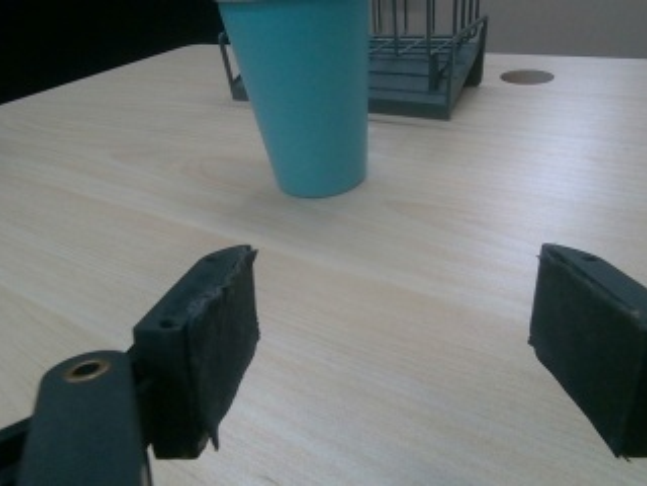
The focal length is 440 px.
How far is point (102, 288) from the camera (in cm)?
22.1
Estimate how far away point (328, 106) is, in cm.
23.7
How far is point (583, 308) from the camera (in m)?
0.081
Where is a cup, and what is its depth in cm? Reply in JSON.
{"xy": [298, 37], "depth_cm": 21.1}
